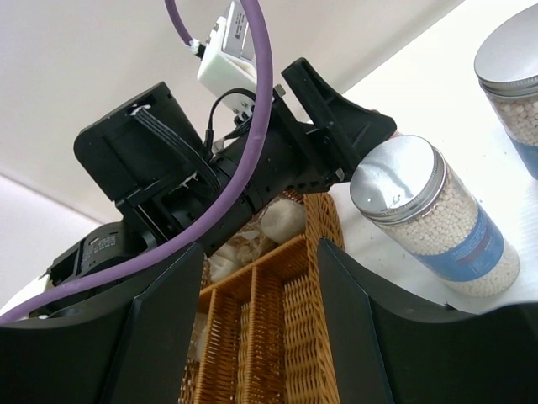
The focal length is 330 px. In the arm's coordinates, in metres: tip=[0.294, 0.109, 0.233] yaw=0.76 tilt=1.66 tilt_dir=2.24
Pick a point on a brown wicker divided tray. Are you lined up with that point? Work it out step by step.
Brown wicker divided tray: at (267, 349)
Spot straight below the gripper: (467, 371)
Gap right in the picture ~ -0.180 m
Gap up in the picture ~ 0.063 m
Picture right, in the arm's axes = (cos(yaw), sin(yaw)) = (cos(0.76), sin(0.76)) = (0.725, 0.689)
Picture up, in the arm's axes = (-sin(yaw), cos(yaw)) = (-0.689, 0.725)
Move = gap right * picture right + gap up * picture up = -0.180 * (0.725, 0.689) + 0.063 * (-0.689, 0.725) = (-0.174, -0.078) m
Target = tip + move = (0.294, 0.109) + (-0.174, -0.078) = (0.120, 0.031) m
Distance to move = sqrt((-0.174)**2 + (-0.078)**2) = 0.191 m
Lined up (within 0.02 m)? 0.191 >= 0.02, so no
